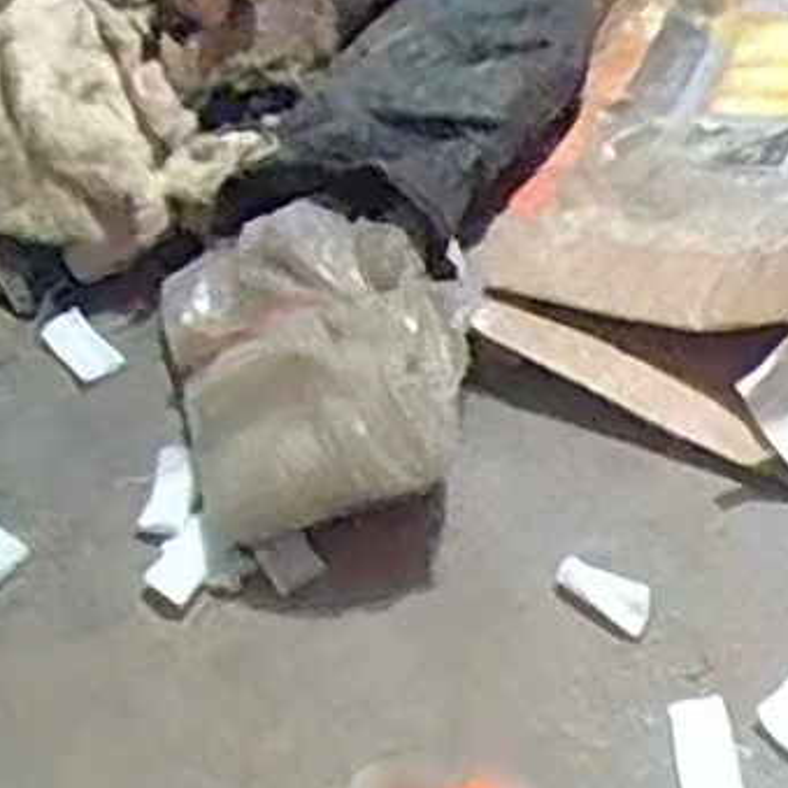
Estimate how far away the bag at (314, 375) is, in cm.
102.0
